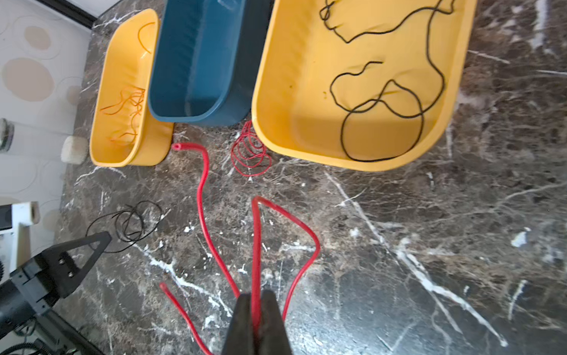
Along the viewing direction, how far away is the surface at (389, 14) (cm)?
Looking through the camera, the surface at (389, 14) is about 25.7 cm away.
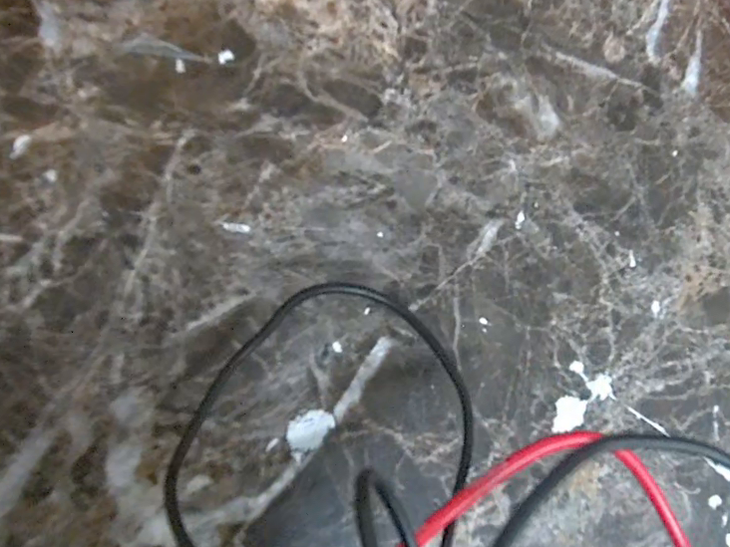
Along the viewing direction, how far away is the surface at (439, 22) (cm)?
Looking through the camera, the surface at (439, 22) is about 15.8 cm away.
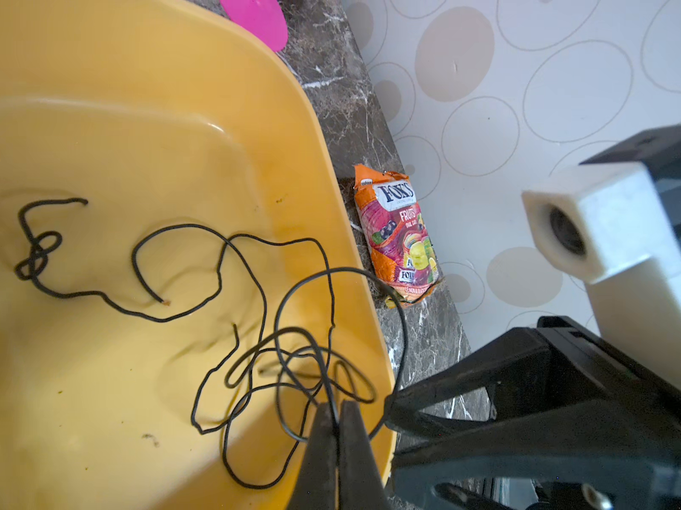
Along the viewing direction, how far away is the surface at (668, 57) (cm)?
Looking through the camera, the surface at (668, 57) is about 30.9 cm away.
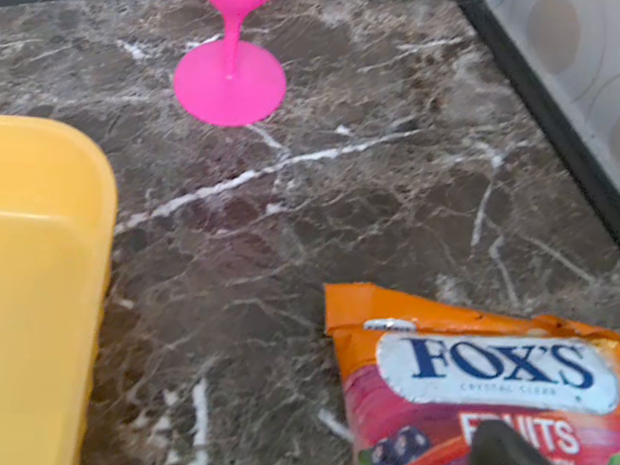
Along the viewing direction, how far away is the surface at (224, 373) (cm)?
Looking through the camera, the surface at (224, 373) is about 27.6 cm away.
